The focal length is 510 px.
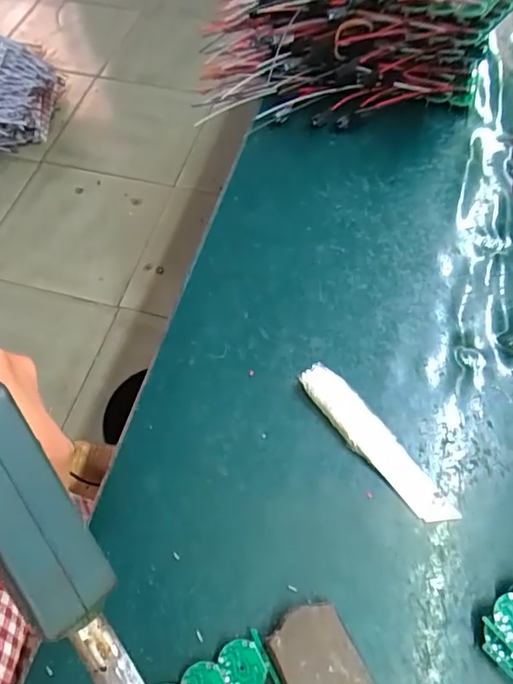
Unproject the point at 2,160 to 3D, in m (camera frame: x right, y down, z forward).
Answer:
(-0.762, -0.545, 1.490)

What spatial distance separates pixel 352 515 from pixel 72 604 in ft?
0.507

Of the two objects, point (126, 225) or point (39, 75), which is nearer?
point (126, 225)

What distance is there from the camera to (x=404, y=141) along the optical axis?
401 mm

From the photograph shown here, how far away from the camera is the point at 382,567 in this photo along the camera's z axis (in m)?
0.254

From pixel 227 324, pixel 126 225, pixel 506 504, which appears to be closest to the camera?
pixel 506 504

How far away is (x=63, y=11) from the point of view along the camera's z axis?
2097 millimetres

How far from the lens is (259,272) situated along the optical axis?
335 millimetres

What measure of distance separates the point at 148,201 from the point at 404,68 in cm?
101.1

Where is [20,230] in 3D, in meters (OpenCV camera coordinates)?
(-0.612, -0.288, 1.288)

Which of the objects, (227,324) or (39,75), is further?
(39,75)

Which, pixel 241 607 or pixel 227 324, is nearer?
pixel 241 607

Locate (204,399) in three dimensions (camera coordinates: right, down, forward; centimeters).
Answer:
(-3.1, 3.3, 29.5)

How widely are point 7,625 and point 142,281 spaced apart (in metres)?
0.980

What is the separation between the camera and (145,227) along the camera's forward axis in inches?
50.60

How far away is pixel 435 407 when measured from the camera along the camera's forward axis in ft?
0.968

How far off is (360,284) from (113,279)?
38.32 inches

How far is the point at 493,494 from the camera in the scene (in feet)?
0.901

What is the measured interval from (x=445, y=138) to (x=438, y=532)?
297 mm

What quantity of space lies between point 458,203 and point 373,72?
0.122 meters

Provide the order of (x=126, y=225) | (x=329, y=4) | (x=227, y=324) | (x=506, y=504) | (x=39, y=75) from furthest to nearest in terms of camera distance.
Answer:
(x=39, y=75)
(x=126, y=225)
(x=329, y=4)
(x=227, y=324)
(x=506, y=504)

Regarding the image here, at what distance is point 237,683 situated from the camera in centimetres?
22.4

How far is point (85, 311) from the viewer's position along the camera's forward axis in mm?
1168
